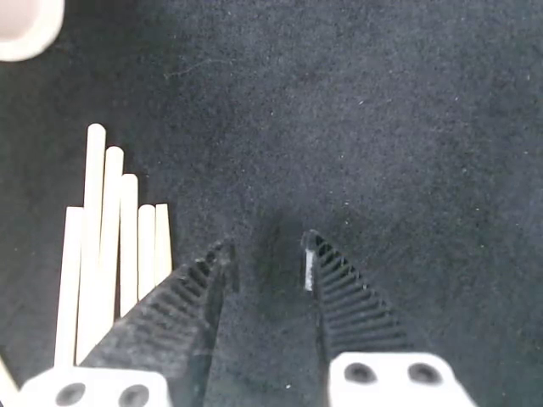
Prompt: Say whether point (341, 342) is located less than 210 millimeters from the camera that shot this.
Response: yep

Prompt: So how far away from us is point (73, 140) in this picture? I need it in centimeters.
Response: 14.2 centimeters

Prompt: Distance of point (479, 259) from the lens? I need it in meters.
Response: 0.151 meters

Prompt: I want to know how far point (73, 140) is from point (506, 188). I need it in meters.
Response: 0.166 meters

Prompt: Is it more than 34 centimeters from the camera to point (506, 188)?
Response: nope

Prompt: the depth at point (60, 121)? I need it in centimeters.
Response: 14.2 centimeters

